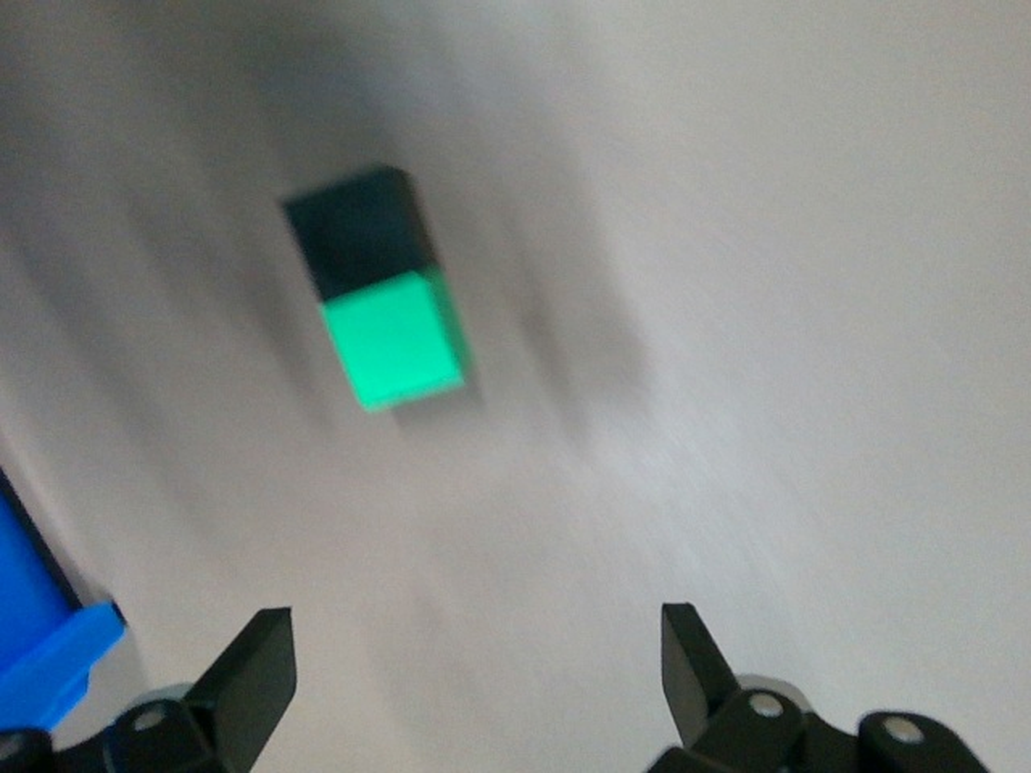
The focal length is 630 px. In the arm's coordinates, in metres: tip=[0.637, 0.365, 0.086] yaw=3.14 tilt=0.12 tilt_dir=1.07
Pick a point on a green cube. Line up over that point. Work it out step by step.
Green cube: pixel (393, 338)
Spot straight below the gripper: (502, 494)
Offset right in the image ≈ -0.030 m
Offset up in the image ≈ 0.067 m
Image right, in the arm's axes = (cos(yaw), sin(yaw)) = (cos(3.14), sin(3.14)) = (-1.000, 0.002)
Image up, in the arm's axes = (-sin(yaw), cos(yaw)) = (-0.002, -1.000)
Move = offset right × image right + offset up × image up = -0.030 × (-1.000, 0.002) + 0.067 × (-0.002, -1.000) = (0.030, -0.067) m
New position = tip + move = (0.637, 0.365) + (0.030, -0.067) = (0.667, 0.298) m
Length of the move = √(0.030² + (-0.067)²) = 0.073 m
Lined up before moving (within 0.02 m)? 0.073 ≥ 0.02, so no
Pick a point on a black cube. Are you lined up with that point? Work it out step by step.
Black cube: pixel (360, 231)
Spot straight below the gripper: (502, 494)
Offset right in the image ≈ -0.039 m
Offset up in the image ≈ 0.100 m
Image right, in the arm's axes = (cos(yaw), sin(yaw)) = (cos(3.14), sin(3.14)) = (-1.000, 0.002)
Image up, in the arm's axes = (-sin(yaw), cos(yaw)) = (-0.002, -1.000)
Move = offset right × image right + offset up × image up = -0.039 × (-1.000, 0.002) + 0.100 × (-0.002, -1.000) = (0.039, -0.100) m
New position = tip + move = (0.637, 0.365) + (0.039, -0.100) = (0.676, 0.265) m
Length of the move = √(0.039² + (-0.100)²) = 0.107 m
Lined up (within 0.02 m)? 0.107 ≥ 0.02, so no
